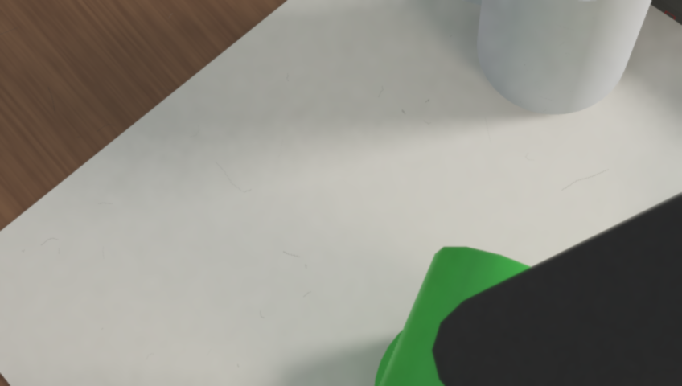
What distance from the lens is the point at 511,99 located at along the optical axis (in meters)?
0.555

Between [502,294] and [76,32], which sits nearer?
[502,294]

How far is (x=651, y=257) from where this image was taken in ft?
0.821

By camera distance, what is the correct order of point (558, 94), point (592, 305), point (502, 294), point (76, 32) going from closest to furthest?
point (592, 305), point (502, 294), point (558, 94), point (76, 32)

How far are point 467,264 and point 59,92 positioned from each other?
241mm

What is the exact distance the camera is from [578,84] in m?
0.525

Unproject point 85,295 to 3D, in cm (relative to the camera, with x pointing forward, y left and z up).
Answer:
(53.6, 10.9, -4.4)

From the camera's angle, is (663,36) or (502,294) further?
(663,36)

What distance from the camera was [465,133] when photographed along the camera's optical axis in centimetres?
55.3

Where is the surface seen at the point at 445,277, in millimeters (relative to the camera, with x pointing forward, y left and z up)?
(417, -35, -28)

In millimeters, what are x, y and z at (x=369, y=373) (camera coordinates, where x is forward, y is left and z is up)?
(519, -12, -75)

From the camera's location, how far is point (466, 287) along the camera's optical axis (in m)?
0.409

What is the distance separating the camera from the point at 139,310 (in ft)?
1.749

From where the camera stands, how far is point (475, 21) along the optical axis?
57.1 cm

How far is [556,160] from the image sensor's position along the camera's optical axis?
1.795ft

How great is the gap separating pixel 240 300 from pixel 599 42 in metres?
0.183

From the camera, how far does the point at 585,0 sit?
1.494 ft

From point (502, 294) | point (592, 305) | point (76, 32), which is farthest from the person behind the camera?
point (76, 32)

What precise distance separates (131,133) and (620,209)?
0.218 meters

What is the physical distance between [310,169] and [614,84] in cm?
13.9

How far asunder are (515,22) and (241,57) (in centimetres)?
13.9

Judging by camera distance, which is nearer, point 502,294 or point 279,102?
point 502,294

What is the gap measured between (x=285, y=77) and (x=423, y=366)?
20.3 centimetres
